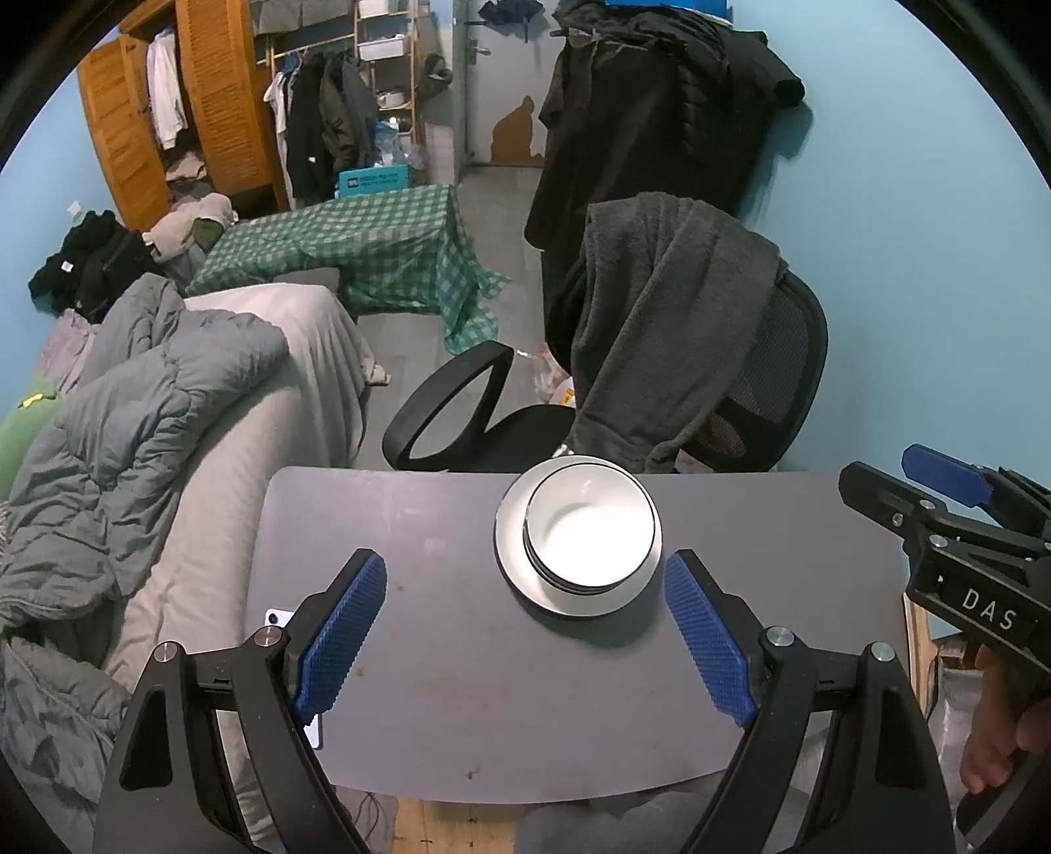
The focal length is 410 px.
> Is the bowl at 589,529 too wide for gripper fingers that max out at 0.059m? Write 1 for yes and 0 for no.
1
> Tell me whether the grey garment at 680,283 needs to go down or up in the image to reach the smaller plate at 512,558.
Down.
> In camera depth, does carrying the bowl at 589,529 to the grey garment at 680,283 take it farther from the lens or closer to the lens?
Farther.
> For a robot that picked up the grey garment at 680,283, which way would it carry it to reach the smaller plate at 512,558, left or right in the frame?
Left.
